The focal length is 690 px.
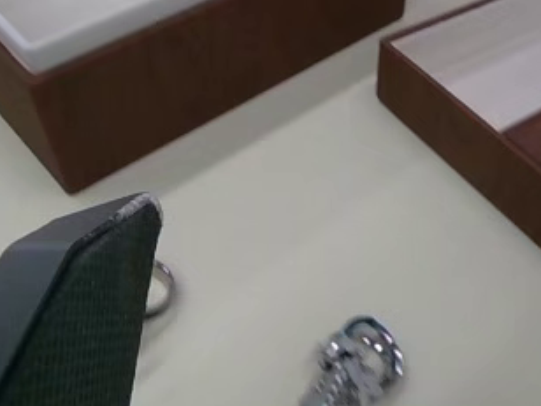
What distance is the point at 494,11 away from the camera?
0.272 m

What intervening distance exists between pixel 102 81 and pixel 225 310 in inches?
3.33

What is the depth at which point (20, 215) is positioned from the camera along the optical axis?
0.246 metres

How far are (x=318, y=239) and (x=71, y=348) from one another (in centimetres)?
16.2

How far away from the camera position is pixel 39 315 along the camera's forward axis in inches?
2.69

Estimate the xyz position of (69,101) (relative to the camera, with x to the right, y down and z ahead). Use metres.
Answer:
(-0.064, -0.033, 0.226)

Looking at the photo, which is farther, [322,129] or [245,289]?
[322,129]

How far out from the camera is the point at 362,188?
245 mm

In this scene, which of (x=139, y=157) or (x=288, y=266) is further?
(x=139, y=157)

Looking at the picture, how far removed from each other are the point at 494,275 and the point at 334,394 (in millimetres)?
68

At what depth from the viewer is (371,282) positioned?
0.718ft

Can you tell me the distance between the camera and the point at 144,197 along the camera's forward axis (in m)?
0.099

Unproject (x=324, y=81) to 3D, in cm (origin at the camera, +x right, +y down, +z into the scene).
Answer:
(2.3, -5.1, 28.6)

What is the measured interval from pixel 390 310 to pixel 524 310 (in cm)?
4.2

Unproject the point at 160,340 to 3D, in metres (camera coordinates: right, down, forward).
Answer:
(-0.032, 0.040, 0.210)

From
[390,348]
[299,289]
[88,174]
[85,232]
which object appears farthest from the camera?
[88,174]

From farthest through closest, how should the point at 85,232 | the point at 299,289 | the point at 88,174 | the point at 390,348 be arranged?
1. the point at 88,174
2. the point at 299,289
3. the point at 390,348
4. the point at 85,232

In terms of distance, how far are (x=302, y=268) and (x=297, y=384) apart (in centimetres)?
4.0

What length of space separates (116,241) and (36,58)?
0.146 m

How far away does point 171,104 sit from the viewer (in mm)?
254

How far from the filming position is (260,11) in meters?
0.254

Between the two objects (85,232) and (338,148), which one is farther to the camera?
(338,148)

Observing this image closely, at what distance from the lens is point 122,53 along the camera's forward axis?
227 millimetres
